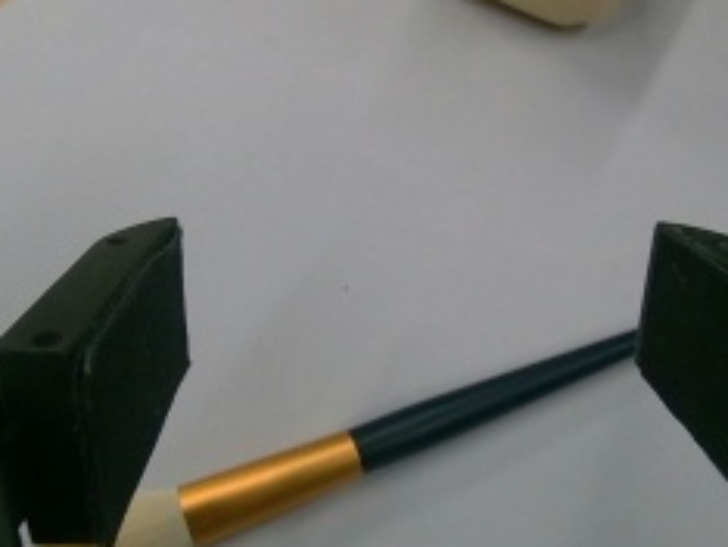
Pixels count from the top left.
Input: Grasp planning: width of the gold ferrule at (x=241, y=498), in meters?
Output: Just about 0.014 meters.
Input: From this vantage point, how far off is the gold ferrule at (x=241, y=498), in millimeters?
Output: About 170 millimeters.
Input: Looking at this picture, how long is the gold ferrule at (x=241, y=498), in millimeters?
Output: It's 45 millimeters long.
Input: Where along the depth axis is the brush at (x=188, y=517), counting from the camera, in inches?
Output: I'd say 6.5 inches.
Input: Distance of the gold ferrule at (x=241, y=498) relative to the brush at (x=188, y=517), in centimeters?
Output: ~1.3 centimeters
